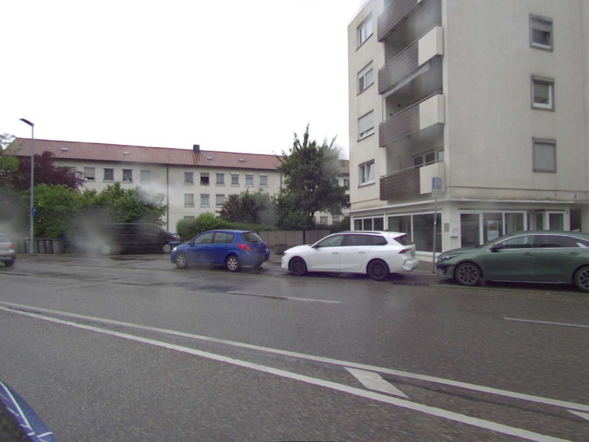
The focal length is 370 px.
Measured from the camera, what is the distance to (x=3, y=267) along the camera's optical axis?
1508cm

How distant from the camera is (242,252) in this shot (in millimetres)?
13498

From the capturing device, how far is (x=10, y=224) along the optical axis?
1036 inches

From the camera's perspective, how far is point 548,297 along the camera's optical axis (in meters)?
7.97

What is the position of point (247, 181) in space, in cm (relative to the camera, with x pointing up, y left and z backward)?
(500, 605, -4810)

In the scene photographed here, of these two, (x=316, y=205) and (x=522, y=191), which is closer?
(x=522, y=191)

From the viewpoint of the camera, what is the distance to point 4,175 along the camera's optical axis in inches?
1280

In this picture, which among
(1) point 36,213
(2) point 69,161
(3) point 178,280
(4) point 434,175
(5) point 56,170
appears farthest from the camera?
(2) point 69,161

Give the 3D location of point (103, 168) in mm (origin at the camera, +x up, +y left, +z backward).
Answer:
(5753, 21531, -42174)

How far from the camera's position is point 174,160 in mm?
45990

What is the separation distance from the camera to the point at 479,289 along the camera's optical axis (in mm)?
9222

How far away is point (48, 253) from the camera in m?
24.9

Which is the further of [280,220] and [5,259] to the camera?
[280,220]

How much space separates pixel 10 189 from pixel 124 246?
16776 mm

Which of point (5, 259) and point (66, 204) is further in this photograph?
point (66, 204)

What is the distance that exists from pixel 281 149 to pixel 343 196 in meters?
6.65

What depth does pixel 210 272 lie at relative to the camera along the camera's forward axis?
14.0 meters

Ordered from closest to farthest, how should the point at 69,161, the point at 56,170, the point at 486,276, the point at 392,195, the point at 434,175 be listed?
the point at 486,276 → the point at 434,175 → the point at 392,195 → the point at 56,170 → the point at 69,161

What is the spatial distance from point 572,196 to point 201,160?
40.0m

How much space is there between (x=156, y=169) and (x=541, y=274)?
42.4 meters

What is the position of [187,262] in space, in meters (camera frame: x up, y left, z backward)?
(-1.58, 4.26, -14.77)

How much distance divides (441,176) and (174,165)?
119 ft

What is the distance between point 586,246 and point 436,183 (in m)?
6.84
